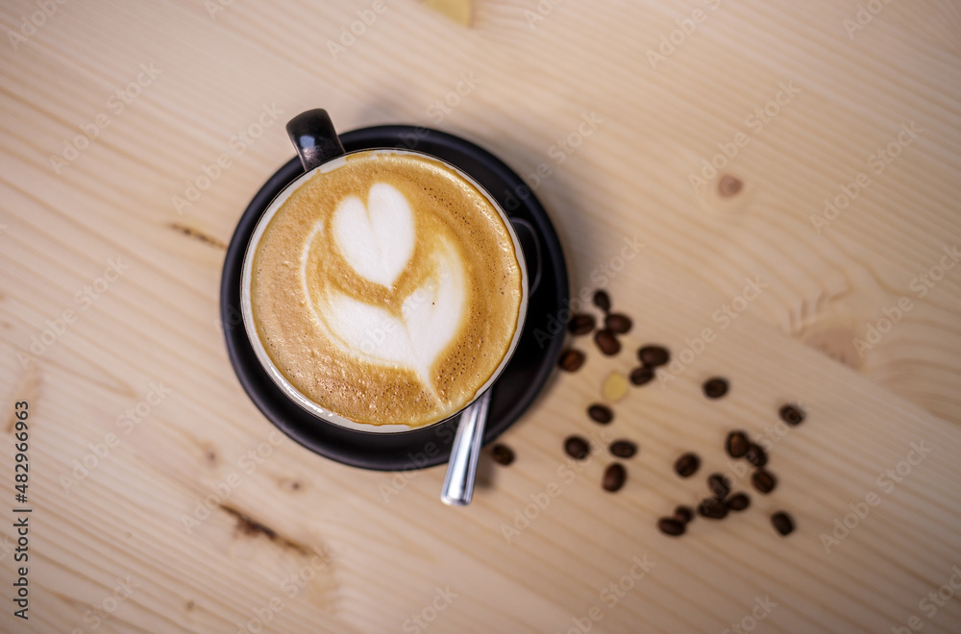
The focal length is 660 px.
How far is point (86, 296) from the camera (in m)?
0.303
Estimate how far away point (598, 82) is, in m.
0.302
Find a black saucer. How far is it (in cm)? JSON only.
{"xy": [511, 379], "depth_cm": 27.9}
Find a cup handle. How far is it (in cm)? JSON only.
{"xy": [314, 138], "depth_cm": 24.2}
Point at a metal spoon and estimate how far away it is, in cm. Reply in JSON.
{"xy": [465, 453], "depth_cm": 26.8}
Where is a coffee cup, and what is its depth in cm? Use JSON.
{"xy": [381, 285], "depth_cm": 23.4}
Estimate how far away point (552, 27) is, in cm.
30.1
